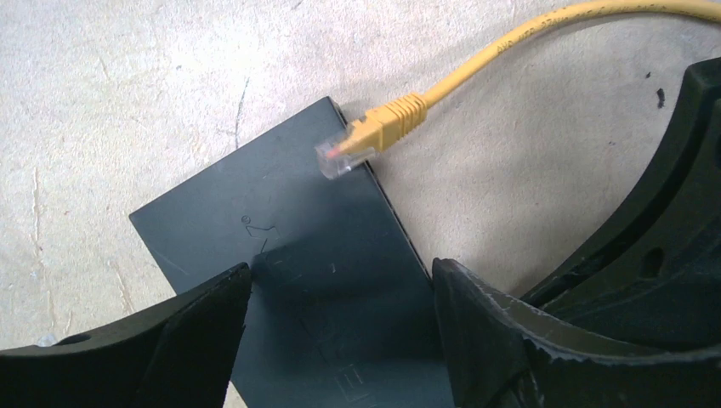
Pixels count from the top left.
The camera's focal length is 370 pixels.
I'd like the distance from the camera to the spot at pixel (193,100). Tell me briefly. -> The spot at pixel (193,100) sits about 168 millimeters away.
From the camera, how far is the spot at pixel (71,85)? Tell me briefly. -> Estimated at 170 millimeters.
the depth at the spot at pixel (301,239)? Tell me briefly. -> The depth is 148 millimeters.
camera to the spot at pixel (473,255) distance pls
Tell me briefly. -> Roughly 171 millimeters from the viewpoint.
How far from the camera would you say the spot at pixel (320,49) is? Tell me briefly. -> I'd estimate 162 millimeters.
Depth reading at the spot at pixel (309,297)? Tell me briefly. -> I'd estimate 152 millimeters.
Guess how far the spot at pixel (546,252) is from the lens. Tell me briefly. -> Around 169 millimeters.
